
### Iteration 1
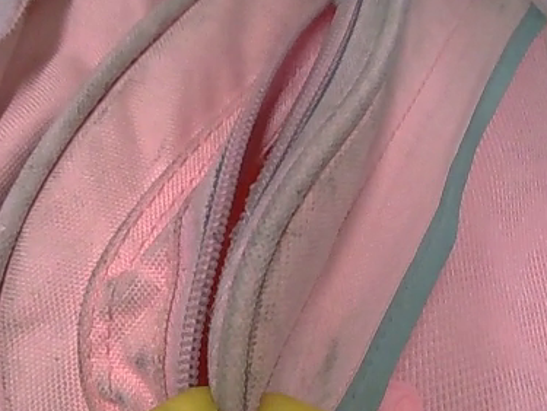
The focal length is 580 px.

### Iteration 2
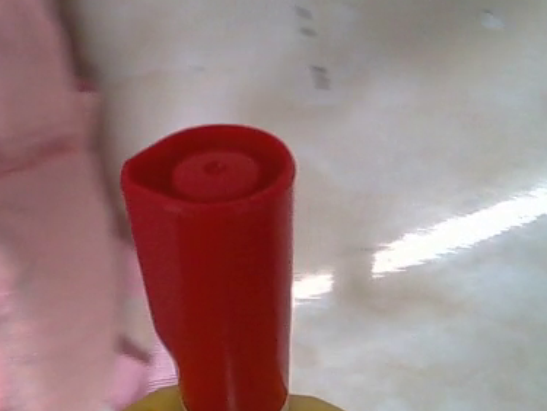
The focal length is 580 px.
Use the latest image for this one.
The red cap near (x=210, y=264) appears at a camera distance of six centimetres.
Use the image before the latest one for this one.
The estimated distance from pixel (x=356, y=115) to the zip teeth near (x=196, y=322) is five centimetres.
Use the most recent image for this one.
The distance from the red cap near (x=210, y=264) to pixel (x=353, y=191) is ten centimetres.
